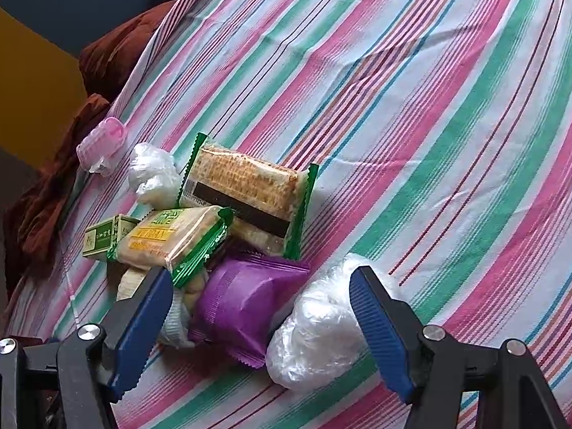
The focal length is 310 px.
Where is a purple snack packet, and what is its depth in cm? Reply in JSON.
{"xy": [246, 299], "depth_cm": 14.4}
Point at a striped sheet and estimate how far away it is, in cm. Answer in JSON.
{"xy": [443, 46], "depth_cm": 16.1}
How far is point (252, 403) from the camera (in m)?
0.155
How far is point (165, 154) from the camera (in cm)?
25.2
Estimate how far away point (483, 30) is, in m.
0.145
